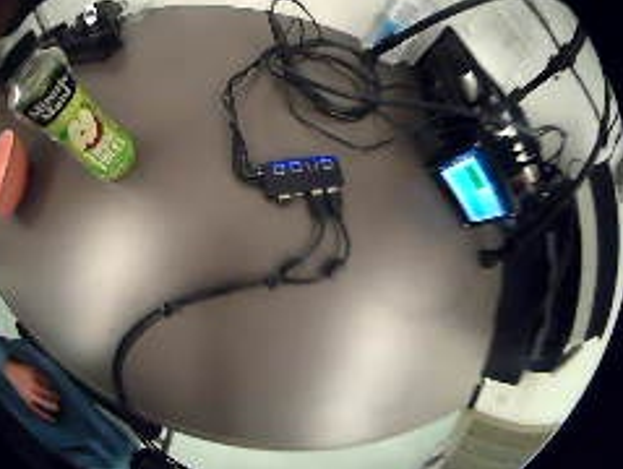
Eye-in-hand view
The spot at (225, 87) is more remote from the camera than the spot at (105, 282) by 0.06 m.
The depth of the spot at (321, 251) is 0.19 m.
The real-world distance between the spot at (400, 173) and the spot at (225, 87) is approximately 0.25 m.
Comparing how far the spot at (306, 303) and the spot at (439, 264) are from the camera, the nearer is the spot at (306, 303).
The z-distance from the camera to the spot at (355, 259) is 0.20 m.
